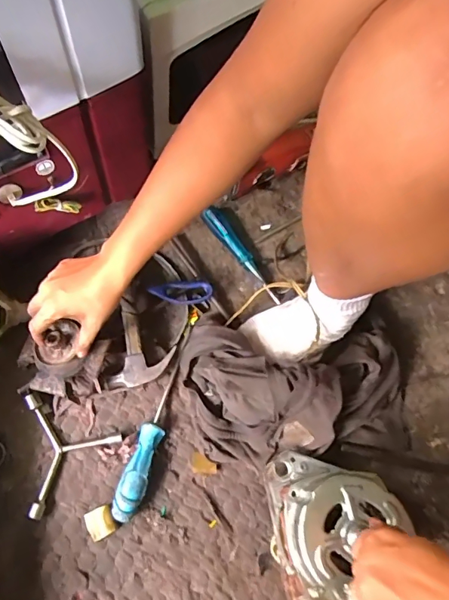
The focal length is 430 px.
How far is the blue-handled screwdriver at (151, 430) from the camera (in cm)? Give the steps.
Edges: (198, 316), (115, 522)
Actual size across the line of sight ≈ 28.0 cm
Size in pixels = √((198 − 115)² + (522 − 316)²) = 222 px
Distance = focal length × actual size ÷ size in pixels = 430 × 28.0 ÷ 222 = 54.2 cm
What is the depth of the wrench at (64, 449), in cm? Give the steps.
Edges: (33, 391), (33, 520)
Actual size across the line of sight ≈ 15.8 cm
Size in pixels = 520 − 391 = 129 px
Distance = focal length × actual size ÷ size in pixels = 430 × 15.8 ÷ 129 = 52.7 cm
